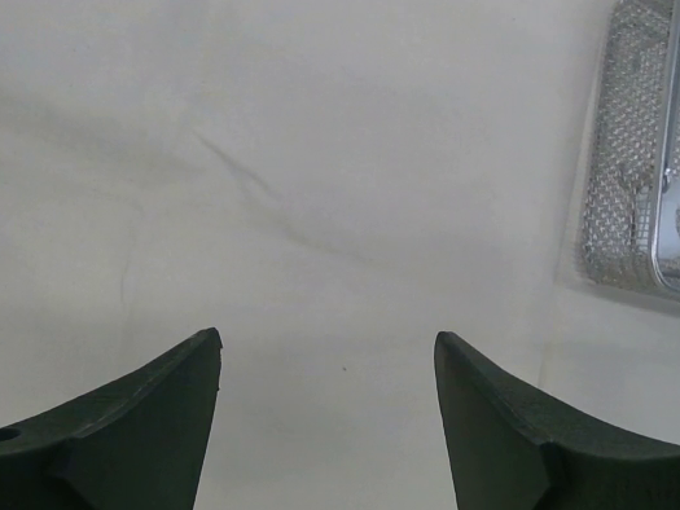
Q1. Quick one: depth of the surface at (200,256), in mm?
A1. 283 mm or so.

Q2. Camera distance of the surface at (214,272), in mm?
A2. Close to 286 mm.

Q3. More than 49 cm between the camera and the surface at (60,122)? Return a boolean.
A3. False

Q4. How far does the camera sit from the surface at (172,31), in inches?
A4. 11.1 in.

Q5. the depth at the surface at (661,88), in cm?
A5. Looks like 34.7 cm.

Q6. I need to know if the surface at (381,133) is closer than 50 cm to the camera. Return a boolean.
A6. True

